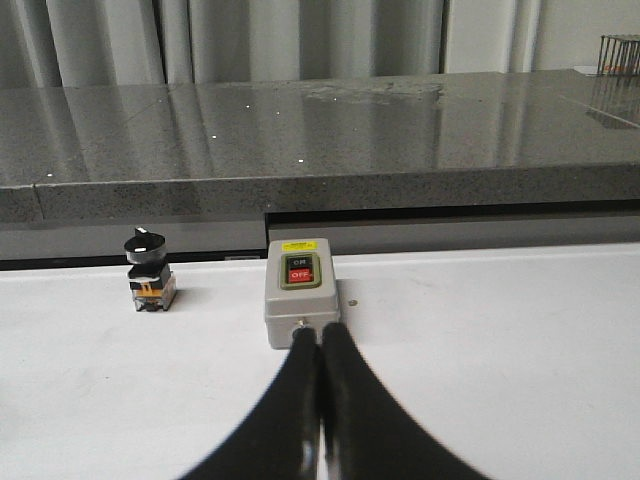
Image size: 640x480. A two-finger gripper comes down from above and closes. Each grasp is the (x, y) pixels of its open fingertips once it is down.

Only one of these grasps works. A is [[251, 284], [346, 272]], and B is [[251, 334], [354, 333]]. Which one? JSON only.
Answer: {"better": "A", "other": "off_balance"}

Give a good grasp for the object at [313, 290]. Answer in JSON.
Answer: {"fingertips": [[255, 296], [346, 291]]}

